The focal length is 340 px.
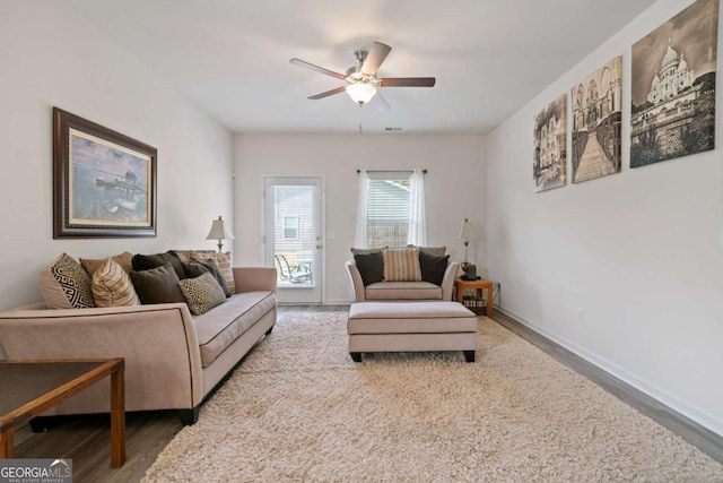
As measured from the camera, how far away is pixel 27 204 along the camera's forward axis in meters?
2.06

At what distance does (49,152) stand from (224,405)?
78.0 inches

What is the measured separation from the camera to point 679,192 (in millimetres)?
2111

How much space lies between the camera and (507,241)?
4.63m

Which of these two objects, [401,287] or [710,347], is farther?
[401,287]

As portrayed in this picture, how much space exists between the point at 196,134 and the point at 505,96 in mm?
3701

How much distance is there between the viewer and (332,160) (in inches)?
210

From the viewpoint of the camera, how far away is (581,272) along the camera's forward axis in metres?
3.06

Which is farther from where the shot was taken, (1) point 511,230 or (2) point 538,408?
(1) point 511,230

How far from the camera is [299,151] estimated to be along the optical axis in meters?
5.33

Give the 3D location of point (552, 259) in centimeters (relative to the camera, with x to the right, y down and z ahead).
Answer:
(198, 19, 353)

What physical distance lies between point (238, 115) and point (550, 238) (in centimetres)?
408

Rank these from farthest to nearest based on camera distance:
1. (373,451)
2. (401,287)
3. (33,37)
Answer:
(401,287) → (33,37) → (373,451)

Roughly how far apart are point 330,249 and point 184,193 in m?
2.22

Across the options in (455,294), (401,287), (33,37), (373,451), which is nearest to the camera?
(373,451)

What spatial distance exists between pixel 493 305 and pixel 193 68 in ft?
14.9

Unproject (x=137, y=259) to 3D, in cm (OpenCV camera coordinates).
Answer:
(-178, 14, 270)

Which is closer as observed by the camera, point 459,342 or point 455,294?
point 459,342

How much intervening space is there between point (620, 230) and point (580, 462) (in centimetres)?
176

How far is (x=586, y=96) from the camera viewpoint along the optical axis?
297cm

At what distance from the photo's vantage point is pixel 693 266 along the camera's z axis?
2027 mm

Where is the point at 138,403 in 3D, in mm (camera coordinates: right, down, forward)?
(-1255, 909, 1916)

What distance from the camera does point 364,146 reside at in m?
5.33
